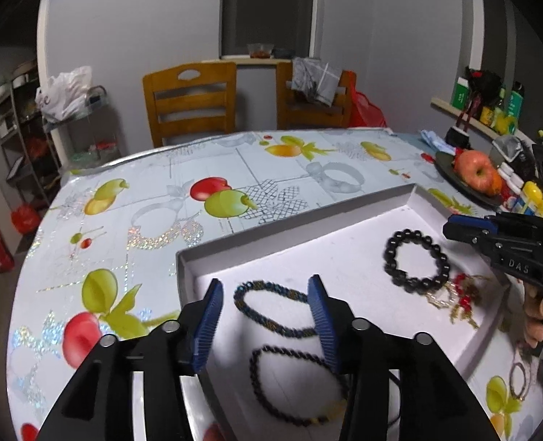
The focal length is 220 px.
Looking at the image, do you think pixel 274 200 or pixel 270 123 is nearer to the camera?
pixel 274 200

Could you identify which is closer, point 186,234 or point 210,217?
point 186,234

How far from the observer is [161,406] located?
3.7cm

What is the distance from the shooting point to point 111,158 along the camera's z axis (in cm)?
78.0

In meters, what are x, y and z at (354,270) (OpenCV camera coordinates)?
(0.076, 0.045, 0.191)

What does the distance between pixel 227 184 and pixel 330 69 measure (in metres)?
0.988

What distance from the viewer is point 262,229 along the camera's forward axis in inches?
7.03

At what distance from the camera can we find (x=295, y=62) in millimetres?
848

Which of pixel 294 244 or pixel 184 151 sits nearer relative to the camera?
pixel 294 244

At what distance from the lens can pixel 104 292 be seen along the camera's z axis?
155 mm

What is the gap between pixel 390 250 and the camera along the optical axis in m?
0.195

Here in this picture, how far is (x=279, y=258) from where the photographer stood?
0.197 m

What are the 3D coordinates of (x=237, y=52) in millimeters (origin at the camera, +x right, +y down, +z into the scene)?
(-173, -876, 913)

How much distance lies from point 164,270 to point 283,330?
4.59 inches

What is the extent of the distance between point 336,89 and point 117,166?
101.9 cm

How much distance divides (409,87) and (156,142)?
4.224 ft

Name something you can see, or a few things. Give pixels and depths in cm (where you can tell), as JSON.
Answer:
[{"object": "fruit-patterned worktop", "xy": [140, 213], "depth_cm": 23.6}, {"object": "tray", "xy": [292, 238], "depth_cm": 20.0}, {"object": "dark twisted bracelet", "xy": [296, 385]}, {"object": "blue beaded bracelet", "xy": [271, 309]}]

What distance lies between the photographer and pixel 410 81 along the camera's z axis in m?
0.819
